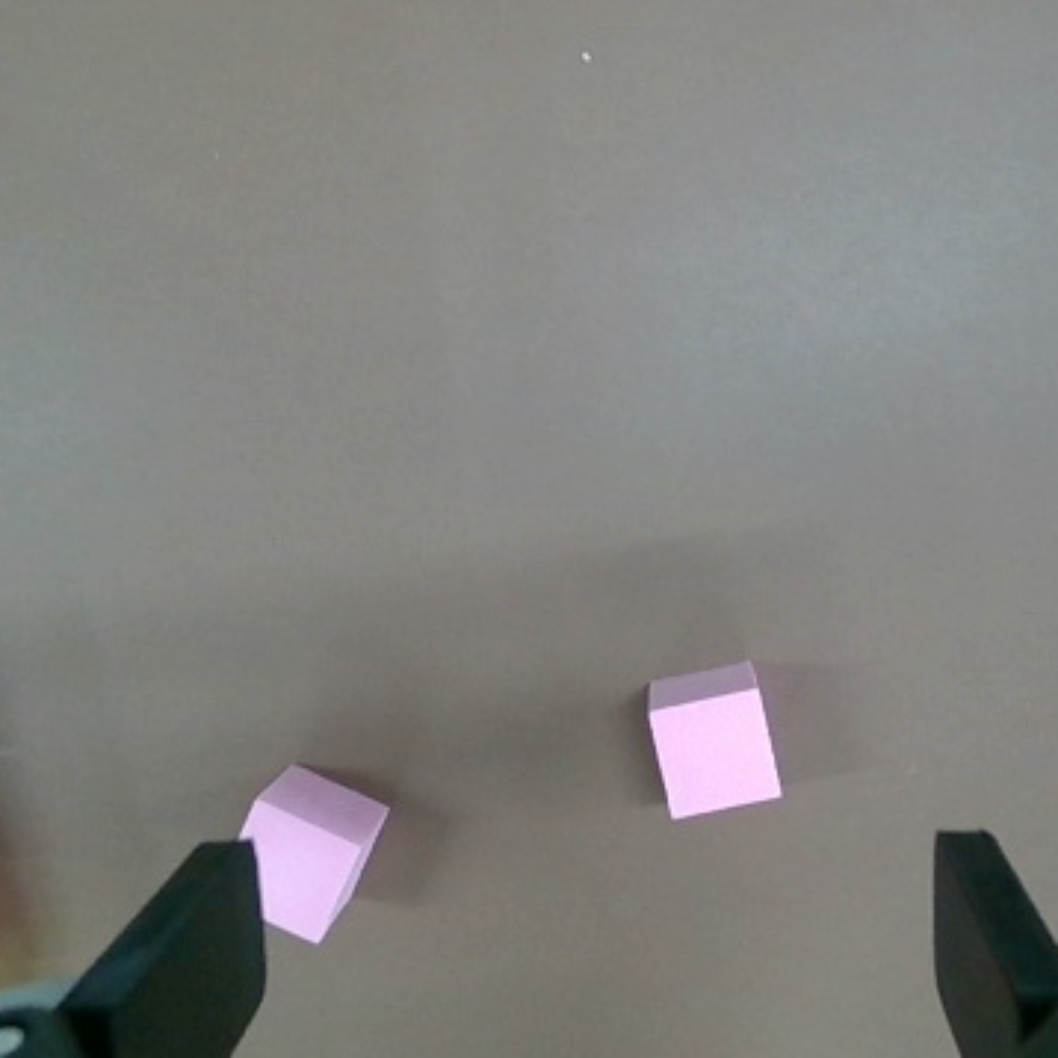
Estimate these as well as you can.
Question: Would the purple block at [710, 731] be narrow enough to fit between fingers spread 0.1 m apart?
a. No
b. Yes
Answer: b. Yes

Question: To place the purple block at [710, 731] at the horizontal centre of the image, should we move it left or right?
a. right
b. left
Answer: b. left

